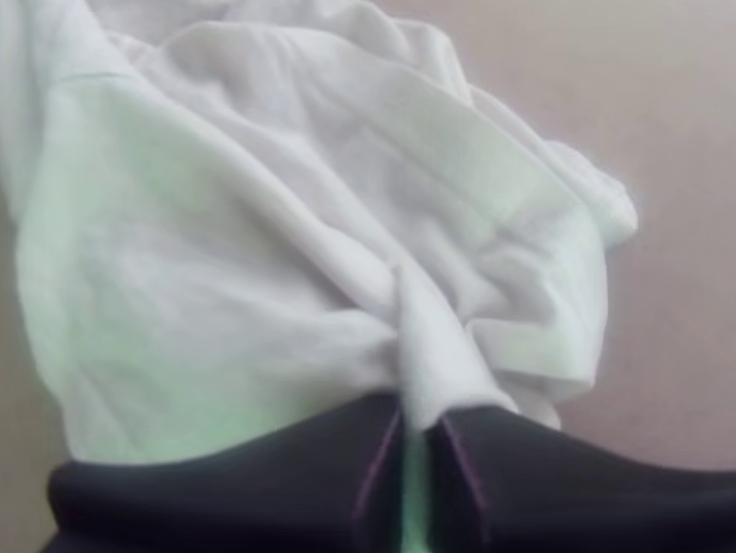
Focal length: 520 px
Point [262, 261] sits 12.6 centimeters from the camera.
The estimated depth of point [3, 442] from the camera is 17.2 centimeters.
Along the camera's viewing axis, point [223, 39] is 14.7 centimeters out.
